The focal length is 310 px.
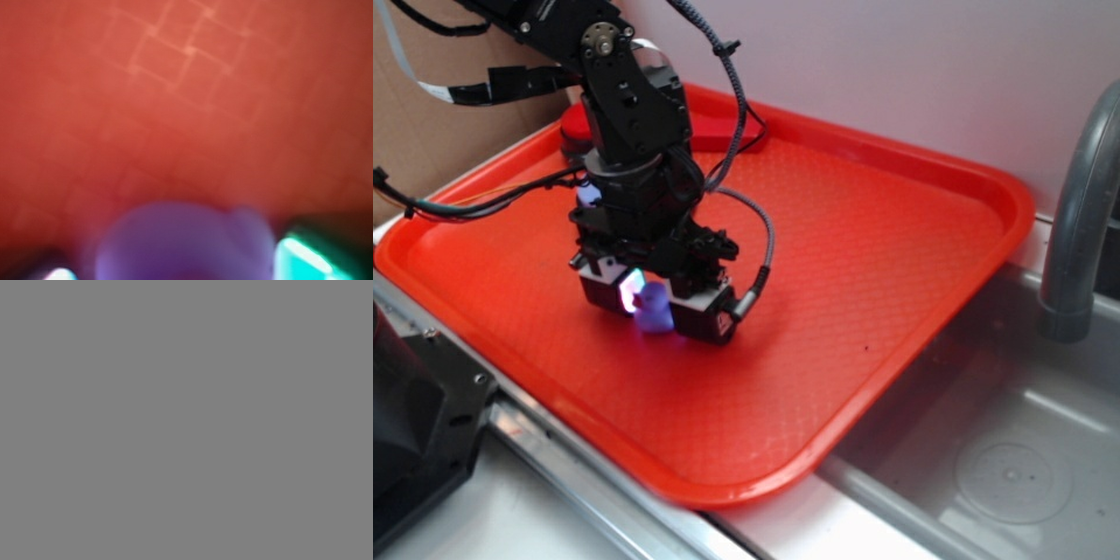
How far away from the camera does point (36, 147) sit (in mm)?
61

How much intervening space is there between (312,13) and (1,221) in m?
0.077

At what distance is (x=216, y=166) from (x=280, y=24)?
0.032 metres

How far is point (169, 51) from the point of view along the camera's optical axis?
62mm

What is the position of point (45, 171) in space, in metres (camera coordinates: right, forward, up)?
(-0.028, 0.061, -0.006)

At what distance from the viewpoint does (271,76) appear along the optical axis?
0.211 feet

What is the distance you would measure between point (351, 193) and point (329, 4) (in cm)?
4.1

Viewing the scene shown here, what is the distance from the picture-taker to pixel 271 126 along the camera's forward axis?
0.065m

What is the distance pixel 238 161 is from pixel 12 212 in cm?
4.8

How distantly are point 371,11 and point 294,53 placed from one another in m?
0.020

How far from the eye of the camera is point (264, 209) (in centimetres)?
6.5

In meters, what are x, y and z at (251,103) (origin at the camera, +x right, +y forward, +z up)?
(0.013, 0.064, 0.007)

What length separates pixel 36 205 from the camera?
61 millimetres

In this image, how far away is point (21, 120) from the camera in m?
0.060

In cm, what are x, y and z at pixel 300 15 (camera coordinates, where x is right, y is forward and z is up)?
(2.4, 6.4, 2.6)

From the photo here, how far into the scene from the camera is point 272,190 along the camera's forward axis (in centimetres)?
6.5

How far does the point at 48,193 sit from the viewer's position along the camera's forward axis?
61 millimetres

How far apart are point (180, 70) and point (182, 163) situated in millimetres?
19
